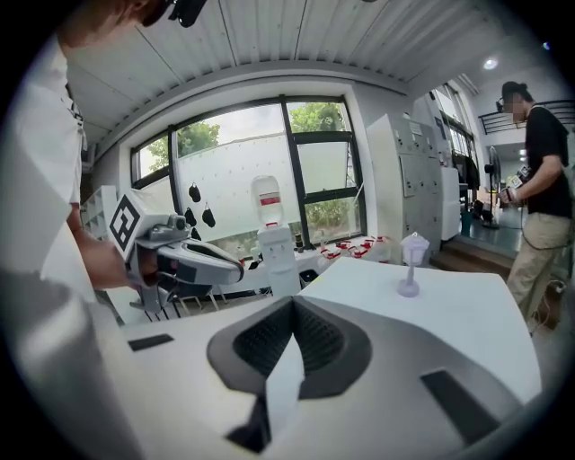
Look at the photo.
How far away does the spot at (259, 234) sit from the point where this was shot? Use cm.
121 centimetres.
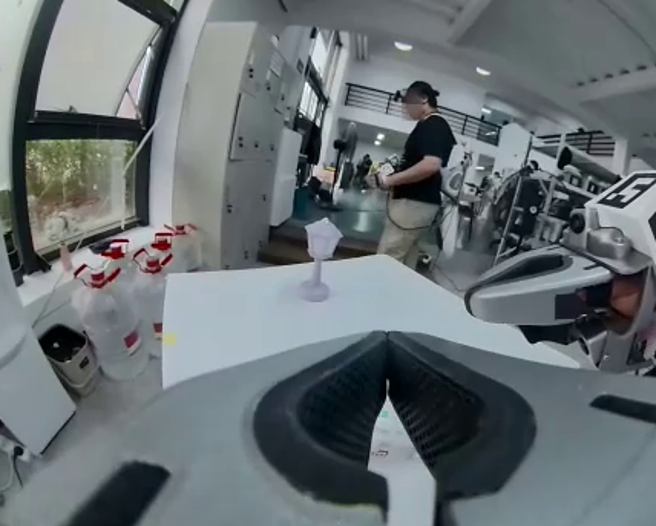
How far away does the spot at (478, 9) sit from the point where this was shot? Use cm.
95 centimetres.
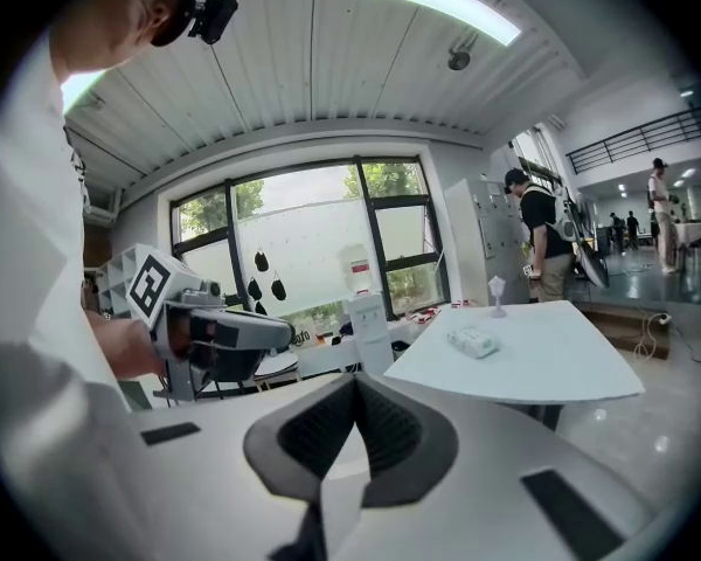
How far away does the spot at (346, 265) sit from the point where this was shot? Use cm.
162 centimetres.
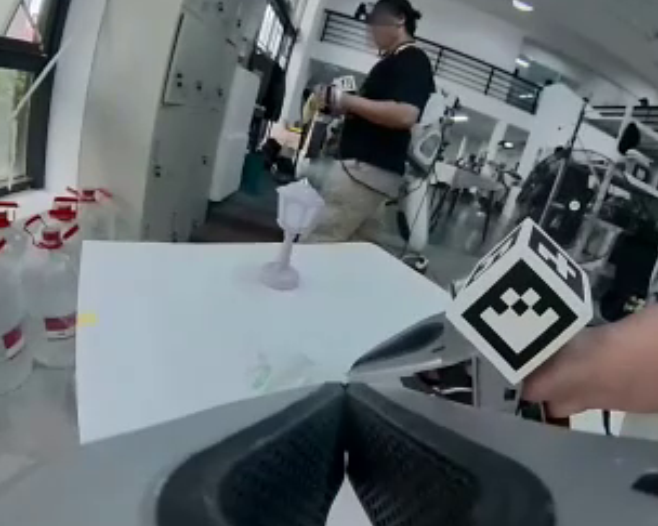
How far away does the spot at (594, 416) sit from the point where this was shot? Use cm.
42 centimetres.
